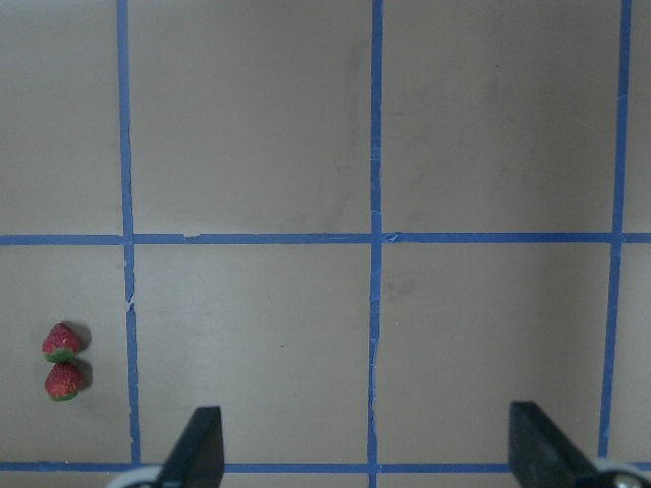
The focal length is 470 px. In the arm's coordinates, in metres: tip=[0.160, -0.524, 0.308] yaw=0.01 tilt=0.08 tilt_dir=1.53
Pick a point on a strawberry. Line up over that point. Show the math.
Strawberry: pixel (62, 346)
Going straight down, the gripper lands at: (341, 295)
Gap right in the image ≈ -0.268 m
Gap up in the image ≈ -0.039 m
Image right, in the arm's axes = (cos(yaw), sin(yaw)) = (cos(0.01), sin(0.01)) = (1.000, 0.010)
Image up, in the arm's axes = (-sin(yaw), cos(yaw)) = (-0.010, 1.000)
Move = gap right * image right + gap up * image up = -0.268 * (1.000, 0.010) + (-0.039) * (-0.010, 1.000) = (-0.268, -0.042) m
New position = tip + move = (0.160, -0.524) + (-0.268, -0.042) = (-0.108, -0.566) m
Distance to move = sqrt((-0.268)^2 + (-0.042)^2) = 0.271 m
Lined up before the move (within 0.02 m)? 0.271 >= 0.02, so no
